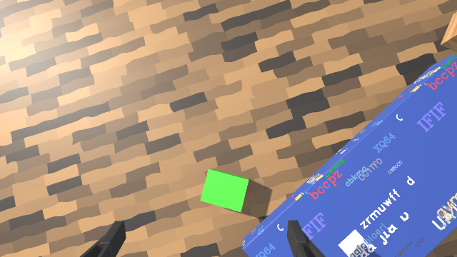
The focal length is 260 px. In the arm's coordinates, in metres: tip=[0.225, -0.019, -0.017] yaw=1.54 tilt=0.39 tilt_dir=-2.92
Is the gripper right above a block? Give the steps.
Block: at (224, 189)
Going straight down, the gripper lands at: (221, 207)
Gap right in the image ≈ 0.005 m
Gap up in the image ≈ 0.015 m
Image right, in the arm's axes = (cos(yaw), sin(yaw)) = (cos(1.54), sin(1.54)) = (0.031, 1.000)
Image up, in the arm's axes = (-sin(yaw), cos(yaw)) = (-1.000, 0.031)
Move = gap right × image right + gap up × image up = 0.005 × (0.031, 1.000) + 0.015 × (-1.000, 0.031) = (-0.015, 0.005) m
New position = tip + move = (0.225, -0.019) + (-0.015, 0.005) = (0.210, -0.014) m
Length of the move = √((-0.015)² + 0.005²) = 0.016 m
Lined up (within 0.02 m)? 0.016 < 0.02, so yes
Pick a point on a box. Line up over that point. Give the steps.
Box: at (380, 182)
Going straight down, the gripper lands at: (221, 207)
Gap right in the image ≈ 0.108 m
Gap up in the image ≈ 0.022 m
Image right, in the arm's axes = (cos(yaw), sin(yaw)) = (cos(1.54), sin(1.54)) = (0.031, 1.000)
Image up, in the arm's axes = (-sin(yaw), cos(yaw)) = (-1.000, 0.031)
Move = gap right × image right + gap up × image up = 0.108 × (0.031, 1.000) + 0.022 × (-1.000, 0.031) = (-0.019, 0.109) m
New position = tip + move = (0.225, -0.019) + (-0.019, 0.109) = (0.206, 0.090) m
Length of the move = √((-0.019)² + 0.109²) = 0.111 m
Lined up before moving (within 0.02 m)? 0.111 ≥ 0.02, so no
